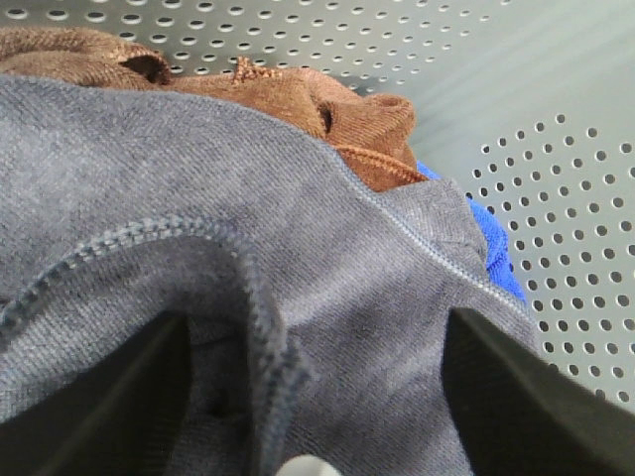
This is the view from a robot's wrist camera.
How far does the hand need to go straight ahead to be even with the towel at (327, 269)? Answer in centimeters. 6.1 centimeters from the fingertips.
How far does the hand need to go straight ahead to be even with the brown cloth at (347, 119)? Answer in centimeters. 9.7 centimeters from the fingertips.
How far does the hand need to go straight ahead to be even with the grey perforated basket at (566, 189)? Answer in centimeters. 11.1 centimeters from the fingertips.
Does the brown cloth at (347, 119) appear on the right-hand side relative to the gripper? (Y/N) Y
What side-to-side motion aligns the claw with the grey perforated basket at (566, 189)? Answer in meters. I'd say 0.116 meters right.
